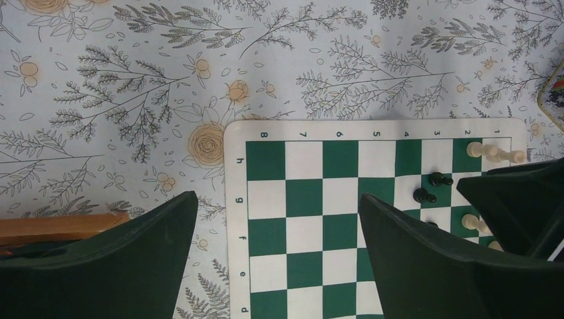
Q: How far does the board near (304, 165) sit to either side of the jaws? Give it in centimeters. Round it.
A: 2 centimeters to the right.
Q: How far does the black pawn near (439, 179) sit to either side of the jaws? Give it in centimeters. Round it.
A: 17 centimeters to the right.
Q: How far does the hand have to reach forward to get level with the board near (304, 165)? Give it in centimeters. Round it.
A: Something like 9 centimeters.
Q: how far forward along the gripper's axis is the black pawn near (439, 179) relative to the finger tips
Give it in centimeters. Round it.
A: 10 centimeters in the pointing direction.
